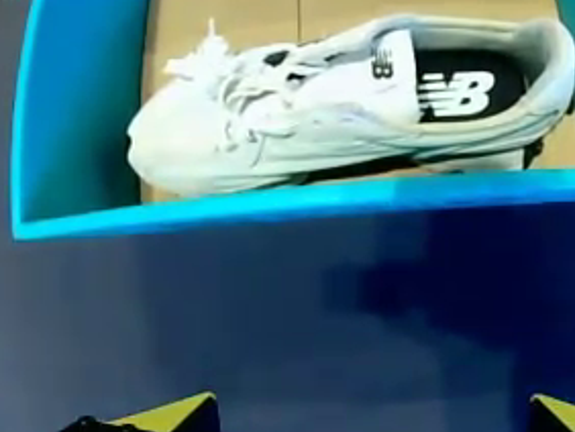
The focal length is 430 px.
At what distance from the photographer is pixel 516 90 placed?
9.08 inches

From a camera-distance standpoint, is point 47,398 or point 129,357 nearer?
point 129,357

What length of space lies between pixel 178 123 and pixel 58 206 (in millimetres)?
97

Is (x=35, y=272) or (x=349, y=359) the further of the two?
(x=35, y=272)

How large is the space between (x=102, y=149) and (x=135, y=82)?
0.255 feet

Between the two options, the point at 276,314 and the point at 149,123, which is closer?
the point at 149,123

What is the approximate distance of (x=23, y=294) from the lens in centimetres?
40.2

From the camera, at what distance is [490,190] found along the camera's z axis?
155 mm

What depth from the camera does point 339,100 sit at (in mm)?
203

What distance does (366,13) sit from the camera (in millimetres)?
306

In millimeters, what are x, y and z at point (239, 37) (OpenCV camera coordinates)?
(-44, -146, 333)

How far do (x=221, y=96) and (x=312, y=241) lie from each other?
0.424 feet

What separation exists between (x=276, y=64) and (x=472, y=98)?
0.394 ft

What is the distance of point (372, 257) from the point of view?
304 millimetres

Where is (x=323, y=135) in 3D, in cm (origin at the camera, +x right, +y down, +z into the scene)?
(1.7, -4.0, 20.9)

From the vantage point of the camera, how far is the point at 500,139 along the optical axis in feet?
0.649

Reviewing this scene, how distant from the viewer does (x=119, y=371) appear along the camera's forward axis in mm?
365

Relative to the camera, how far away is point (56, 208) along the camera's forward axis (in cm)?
25.4

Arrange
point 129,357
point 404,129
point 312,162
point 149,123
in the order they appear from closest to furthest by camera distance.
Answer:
1. point 404,129
2. point 312,162
3. point 149,123
4. point 129,357

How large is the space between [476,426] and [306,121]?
259 mm

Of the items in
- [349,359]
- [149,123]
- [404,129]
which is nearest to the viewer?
[404,129]

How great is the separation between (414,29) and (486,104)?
0.225 feet

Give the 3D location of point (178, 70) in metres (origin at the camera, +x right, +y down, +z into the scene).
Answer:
(-0.069, -0.088, 0.247)
